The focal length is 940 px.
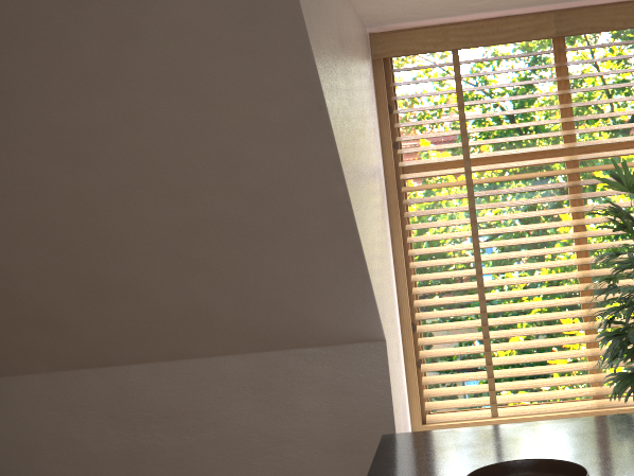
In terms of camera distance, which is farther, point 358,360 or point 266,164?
point 358,360

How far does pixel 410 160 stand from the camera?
3.67m

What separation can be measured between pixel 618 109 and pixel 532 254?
2.18 feet

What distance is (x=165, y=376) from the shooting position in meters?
3.15

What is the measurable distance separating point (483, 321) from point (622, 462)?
5.27 ft

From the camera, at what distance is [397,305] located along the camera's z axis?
11.7ft

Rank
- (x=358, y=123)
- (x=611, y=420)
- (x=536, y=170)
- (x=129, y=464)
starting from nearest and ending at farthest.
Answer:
(x=611, y=420) < (x=358, y=123) < (x=129, y=464) < (x=536, y=170)

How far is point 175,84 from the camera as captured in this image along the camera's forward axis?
2180mm

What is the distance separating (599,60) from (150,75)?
1929 mm

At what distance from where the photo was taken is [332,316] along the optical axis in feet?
9.60

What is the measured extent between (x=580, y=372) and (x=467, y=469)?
1.72m

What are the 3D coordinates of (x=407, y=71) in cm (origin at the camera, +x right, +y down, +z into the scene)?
(36, -66, 366)

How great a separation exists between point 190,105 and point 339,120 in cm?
41

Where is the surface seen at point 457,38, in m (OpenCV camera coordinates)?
(0.53, -0.75, 3.48)

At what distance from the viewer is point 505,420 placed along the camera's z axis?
11.7 ft

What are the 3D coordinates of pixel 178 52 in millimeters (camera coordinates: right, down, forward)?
(-307, -414, 2104)

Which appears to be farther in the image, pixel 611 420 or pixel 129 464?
pixel 129 464

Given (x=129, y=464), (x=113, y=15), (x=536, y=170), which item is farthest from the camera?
(x=536, y=170)

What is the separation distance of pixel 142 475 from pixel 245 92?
5.05 ft

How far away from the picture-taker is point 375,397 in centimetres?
304

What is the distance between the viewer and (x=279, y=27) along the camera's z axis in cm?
204

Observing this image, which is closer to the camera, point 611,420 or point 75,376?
point 611,420

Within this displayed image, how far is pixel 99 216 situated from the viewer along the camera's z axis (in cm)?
257
